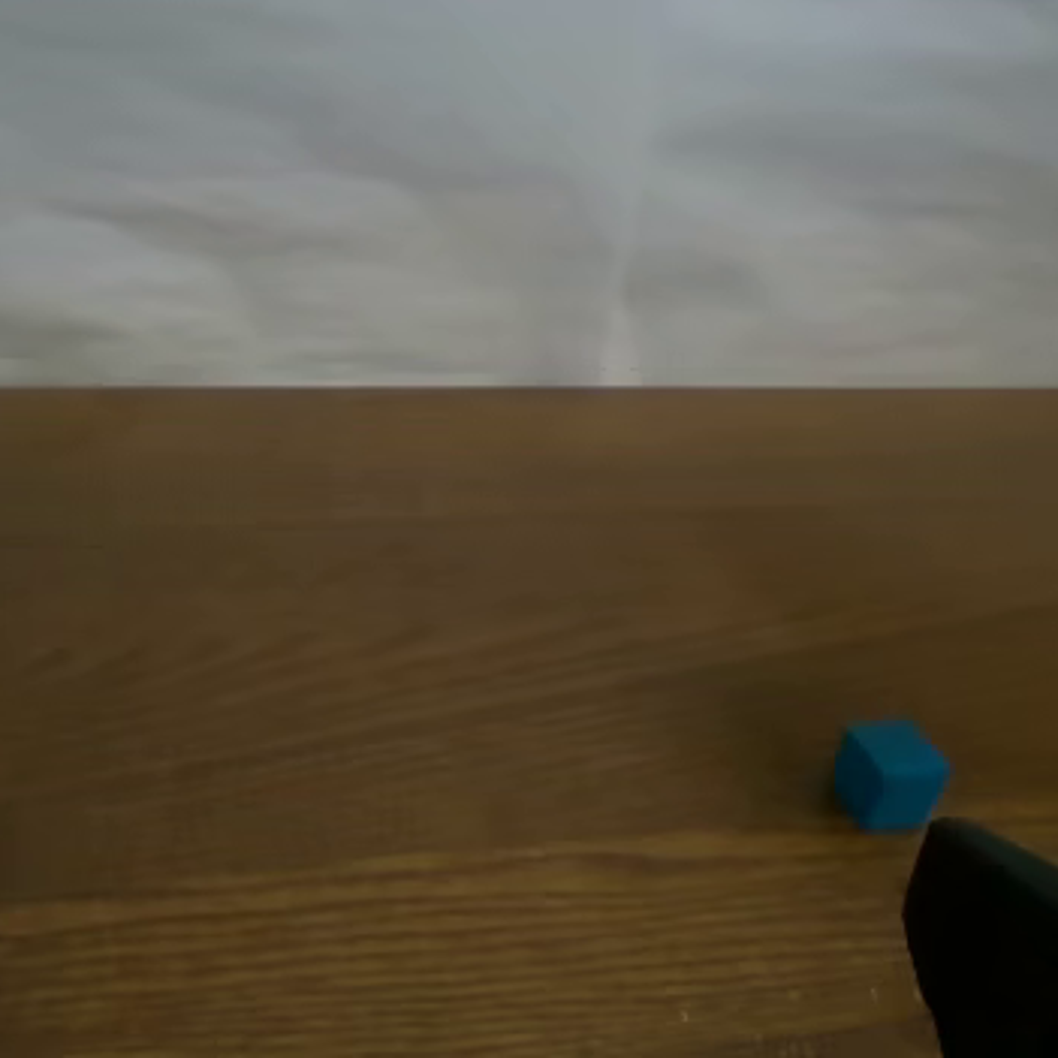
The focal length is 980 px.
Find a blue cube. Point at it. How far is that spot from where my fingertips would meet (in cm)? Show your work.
Where the fingertips would meet: at (430, 879), depth ≈ 9.6 cm
Blue cube: at (887, 773), depth ≈ 33.3 cm
Forward = object depth − fingertip depth = 33.3 − 9.6 = 23.7 cm
Right of the fingertips ≈ 15.7 cm
Down from the fingertips ≈ 5.2 cm
Distance = √(forward² + right² + down²) = √(23.7² + 15.7² + 5.2²) = 28.9 cm
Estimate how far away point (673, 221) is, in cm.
63.3
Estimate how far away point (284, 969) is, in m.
0.283
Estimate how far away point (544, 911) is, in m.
0.306
